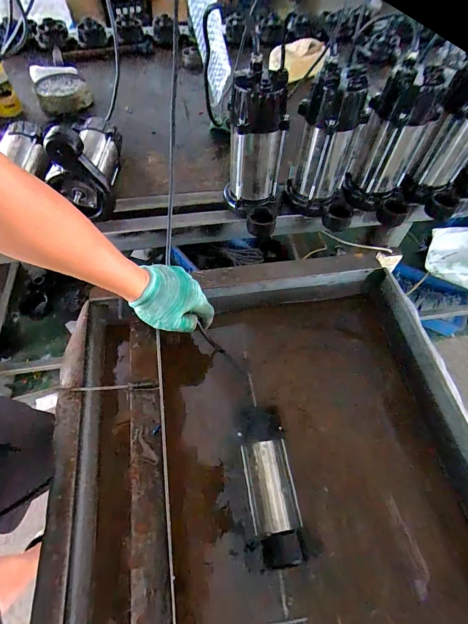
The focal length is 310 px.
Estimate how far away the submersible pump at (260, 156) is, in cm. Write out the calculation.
Edge pixels: (260, 54), (248, 231)
Actual size ≈ 32.8 cm
Size in pixels = √((260 − 248)² + (231 − 54)²) = 177 px
Distance from the camera = focal length × actual size / size in pixels = 310 × 32.8 / 177 = 57.4 cm
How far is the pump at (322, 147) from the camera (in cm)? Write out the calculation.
Edge pixels: (348, 65), (299, 213)
Actual size ≈ 29.3 cm
Size in pixels = √((348 − 299)² + (213 − 65)²) = 156 px
Distance from the camera = focal length × actual size / size in pixels = 310 × 29.3 / 156 = 58.2 cm
